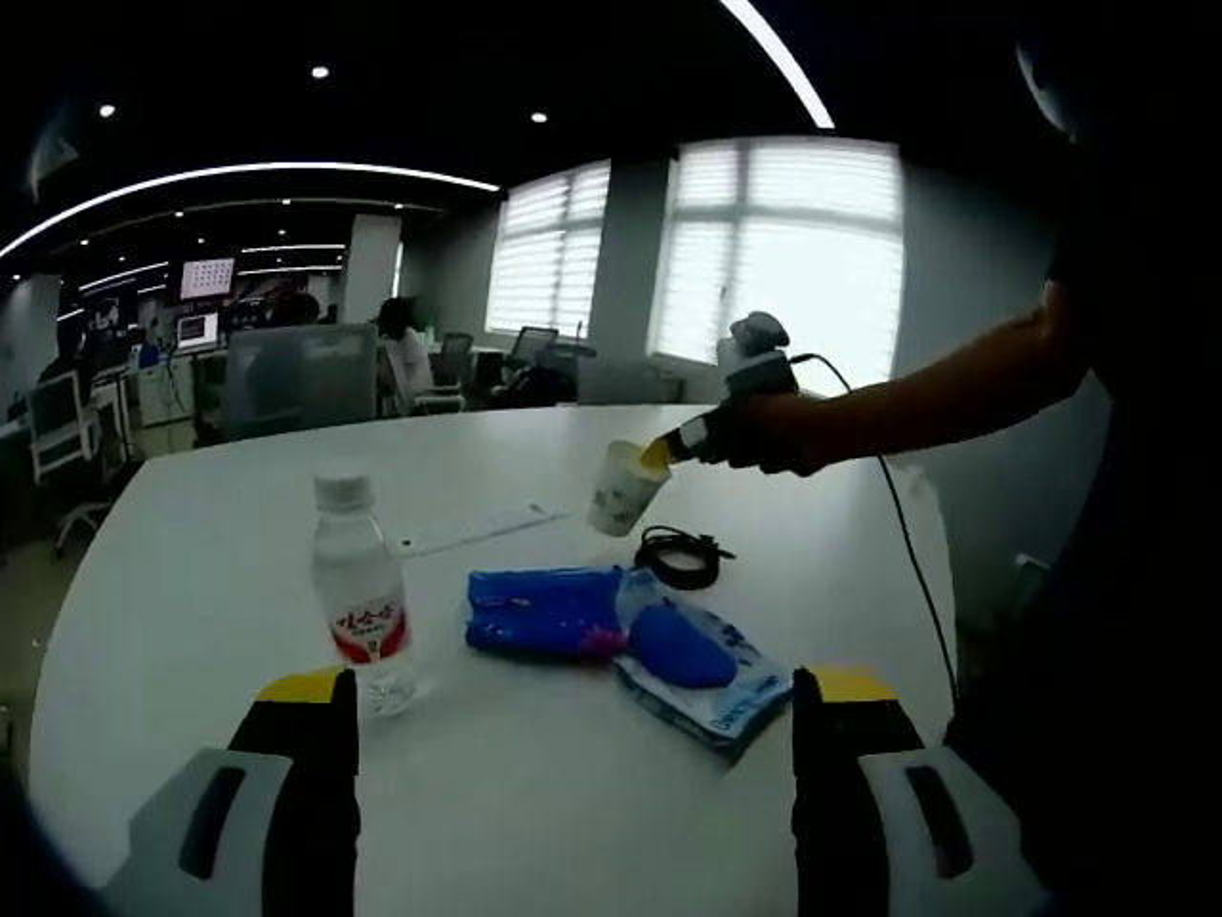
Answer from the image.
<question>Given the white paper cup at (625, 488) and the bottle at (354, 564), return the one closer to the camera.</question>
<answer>The bottle</answer>
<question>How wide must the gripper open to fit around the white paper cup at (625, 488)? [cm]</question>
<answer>~5.6 centimetres</answer>
